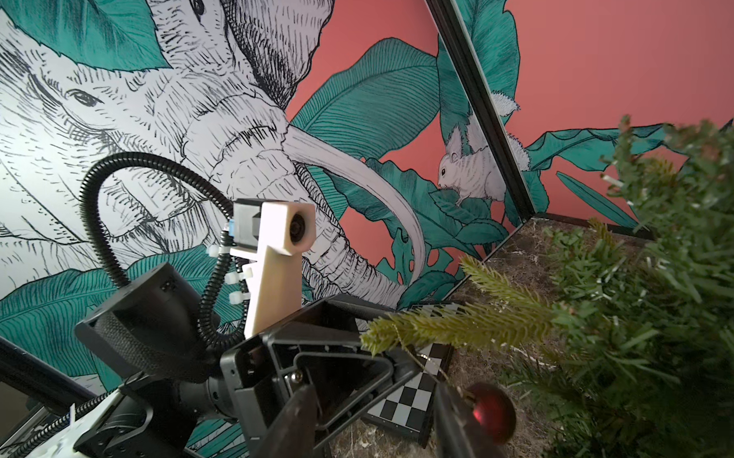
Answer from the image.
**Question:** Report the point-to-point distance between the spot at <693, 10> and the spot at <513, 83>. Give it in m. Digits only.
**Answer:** 0.264

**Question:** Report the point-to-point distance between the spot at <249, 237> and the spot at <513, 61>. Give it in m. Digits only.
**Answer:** 0.605

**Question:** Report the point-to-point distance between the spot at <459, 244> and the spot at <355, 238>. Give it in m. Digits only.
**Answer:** 0.294

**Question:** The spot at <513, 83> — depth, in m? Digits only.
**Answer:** 0.579

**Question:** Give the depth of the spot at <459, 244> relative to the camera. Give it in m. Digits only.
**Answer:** 0.740

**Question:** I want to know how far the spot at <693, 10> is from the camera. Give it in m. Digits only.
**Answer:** 0.330

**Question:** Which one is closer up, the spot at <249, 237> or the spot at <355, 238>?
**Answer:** spot at <249, 237>

